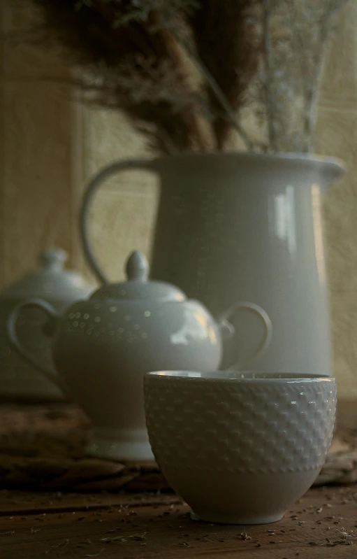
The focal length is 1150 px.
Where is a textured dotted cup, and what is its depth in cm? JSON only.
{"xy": [239, 439], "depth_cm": 59.5}
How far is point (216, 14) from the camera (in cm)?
92.7
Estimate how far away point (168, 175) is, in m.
0.874
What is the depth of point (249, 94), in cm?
93.7
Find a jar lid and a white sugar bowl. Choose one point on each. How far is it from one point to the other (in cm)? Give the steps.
Jar lid: pixel (139, 285), depth ~ 76.7 cm
White sugar bowl: pixel (127, 350), depth ~ 73.0 cm
Gap in the image plane ~ 4.2 cm
Depth gap = 76.7 - 73.0 = 3.7 cm
Straight-line distance = sqrt(gap in the image plane**2 + depth gap**2) = sqrt(4.2**2 + 3.7**2) = 5.6 cm
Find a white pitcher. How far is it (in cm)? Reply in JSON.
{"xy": [244, 243], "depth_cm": 84.5}
